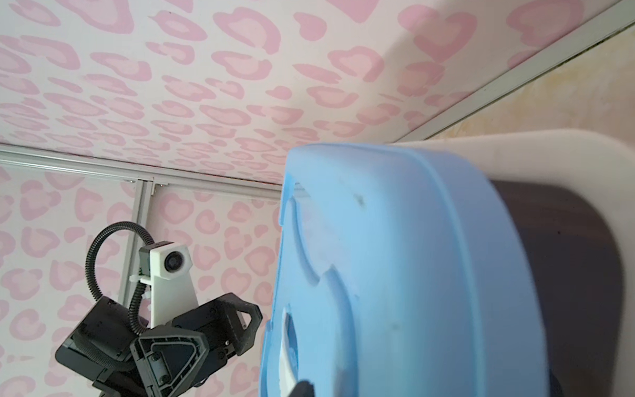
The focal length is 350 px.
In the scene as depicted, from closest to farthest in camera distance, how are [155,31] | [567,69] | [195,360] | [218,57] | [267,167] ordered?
[567,69] → [195,360] → [155,31] → [218,57] → [267,167]

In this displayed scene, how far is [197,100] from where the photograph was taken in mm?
537

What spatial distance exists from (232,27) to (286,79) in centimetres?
9.3

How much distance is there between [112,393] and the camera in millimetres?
452

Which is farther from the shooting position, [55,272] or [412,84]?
[55,272]

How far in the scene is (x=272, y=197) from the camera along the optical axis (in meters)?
0.997

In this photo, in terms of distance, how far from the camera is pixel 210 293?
947mm

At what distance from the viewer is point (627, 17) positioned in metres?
0.221

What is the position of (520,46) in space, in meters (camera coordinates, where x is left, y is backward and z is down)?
(-0.191, -0.302, -0.134)

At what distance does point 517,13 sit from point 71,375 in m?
1.023

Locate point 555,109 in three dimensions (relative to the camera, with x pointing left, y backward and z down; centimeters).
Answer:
(-19.5, -26.0, -6.9)

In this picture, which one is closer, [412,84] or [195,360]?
[195,360]

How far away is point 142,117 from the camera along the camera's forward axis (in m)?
0.634

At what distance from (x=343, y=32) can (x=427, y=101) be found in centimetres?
15.3

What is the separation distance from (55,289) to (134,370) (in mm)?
525

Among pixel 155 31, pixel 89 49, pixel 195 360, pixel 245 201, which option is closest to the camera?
pixel 195 360

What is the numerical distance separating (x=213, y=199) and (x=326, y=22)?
713mm

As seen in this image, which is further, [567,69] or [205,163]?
[205,163]

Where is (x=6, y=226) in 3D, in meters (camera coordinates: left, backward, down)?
(0.625, -0.859, 0.054)

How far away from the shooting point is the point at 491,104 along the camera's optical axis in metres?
0.336

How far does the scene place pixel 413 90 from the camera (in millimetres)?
413

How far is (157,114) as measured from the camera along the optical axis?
0.611 meters

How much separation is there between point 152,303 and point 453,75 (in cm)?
39.7
